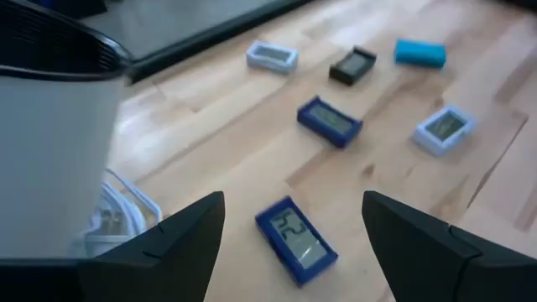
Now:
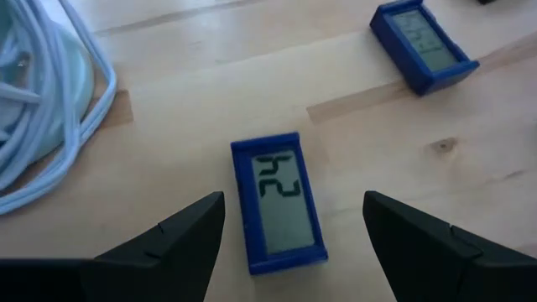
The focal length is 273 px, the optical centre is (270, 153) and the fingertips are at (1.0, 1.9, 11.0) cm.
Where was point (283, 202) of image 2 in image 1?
[299, 237]
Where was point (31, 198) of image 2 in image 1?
out of view
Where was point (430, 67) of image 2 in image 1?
[341, 131]
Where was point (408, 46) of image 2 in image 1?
[324, 125]
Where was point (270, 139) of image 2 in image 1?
[275, 205]
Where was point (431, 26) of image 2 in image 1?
[329, 109]
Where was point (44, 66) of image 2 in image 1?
[127, 217]
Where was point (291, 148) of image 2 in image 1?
[288, 206]
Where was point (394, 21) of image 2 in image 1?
[310, 114]
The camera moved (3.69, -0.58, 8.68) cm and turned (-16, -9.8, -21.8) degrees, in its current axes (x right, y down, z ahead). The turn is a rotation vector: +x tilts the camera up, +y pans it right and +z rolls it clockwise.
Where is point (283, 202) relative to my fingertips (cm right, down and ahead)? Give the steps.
Match in image 1: (299, 237)
Lens distortion: small
Without the rotation = (299, 237) rotated by (16, 9.8, 21.8) degrees = (325, 174)
Parallax in x = 325 - 283 = 42 px
Pixels from centre = 325 - 270 = 55 px
Depth = (focal length * move right - pixels from centre * move ahead) / parallax = (273 * 3.69 - 55 * 8.68) / 42 = (1007.37 - 477.4) / 42 = 529.97 / 42 = 12.6 cm
Right of the camera = (x - centre x) * depth / focal length = (283 - 270) * 12.6 / 273 = 0.6 cm
Down from the camera = (y - centre y) * depth / focal length = (202 - 153) * 12.6 / 273 = 2.3 cm
From the fingertips = (right, down, depth) - fingertips = (0.6, 2.3, 12.6) - (1.0, 1.9, 11.0) = (-0.4, 0.4, 1.6) cm
Between the fingers? no
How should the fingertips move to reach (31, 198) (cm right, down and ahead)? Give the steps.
Match in image 1: out of view, so can't triangulate
Estimated depth ≈ 12.4 cm
Right of the camera ≈ -11.0 cm
Down from the camera ≈ 2.1 cm
From the fingertips = (right, down, depth) - fingertips = (-11.0, 2.1, 12.4) - (1.0, 1.9, 11.0) = (-12.0, 0.2, 1.4) cm
Between the fingers? no
